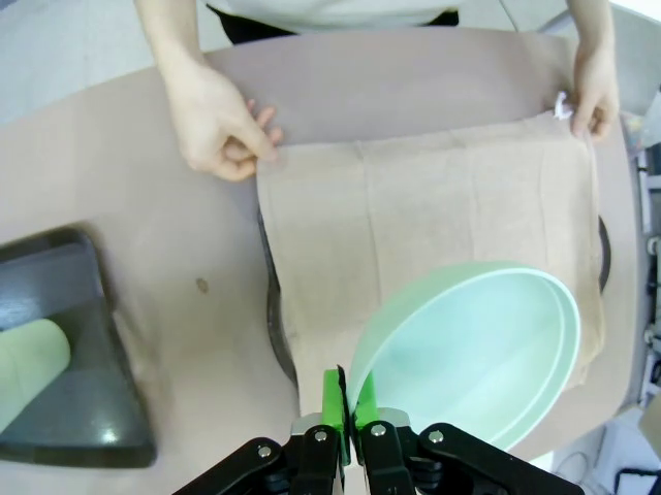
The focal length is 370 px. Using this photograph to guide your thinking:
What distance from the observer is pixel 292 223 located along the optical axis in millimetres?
354

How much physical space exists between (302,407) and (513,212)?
1.007 feet

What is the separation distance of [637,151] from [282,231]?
1.277 metres

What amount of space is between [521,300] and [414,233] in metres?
0.212

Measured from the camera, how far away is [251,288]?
36.6cm

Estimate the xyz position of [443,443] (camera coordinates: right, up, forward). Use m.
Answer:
(0.033, -0.051, 0.090)

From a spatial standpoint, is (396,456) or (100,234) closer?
(396,456)

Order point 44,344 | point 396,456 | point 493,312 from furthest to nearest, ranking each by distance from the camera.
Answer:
point 44,344 > point 493,312 > point 396,456

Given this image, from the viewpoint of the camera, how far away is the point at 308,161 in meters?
0.355

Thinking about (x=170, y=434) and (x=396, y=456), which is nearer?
(x=396, y=456)

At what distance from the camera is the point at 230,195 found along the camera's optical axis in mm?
353

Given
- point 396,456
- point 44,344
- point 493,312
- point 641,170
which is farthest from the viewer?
point 641,170

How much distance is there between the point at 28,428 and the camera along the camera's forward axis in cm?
31.7

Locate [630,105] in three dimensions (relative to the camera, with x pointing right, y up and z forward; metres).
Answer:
(1.297, 0.634, 1.106)

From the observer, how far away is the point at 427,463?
88mm

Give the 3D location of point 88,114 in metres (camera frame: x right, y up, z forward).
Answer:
(-0.241, 0.144, 0.312)

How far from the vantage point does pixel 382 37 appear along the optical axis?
1.159 ft

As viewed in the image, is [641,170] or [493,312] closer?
[493,312]

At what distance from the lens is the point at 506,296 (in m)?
0.148

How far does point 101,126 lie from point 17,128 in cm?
11.3

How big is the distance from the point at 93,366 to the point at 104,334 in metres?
0.042

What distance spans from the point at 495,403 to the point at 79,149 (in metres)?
0.410

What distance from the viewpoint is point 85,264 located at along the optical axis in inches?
12.95
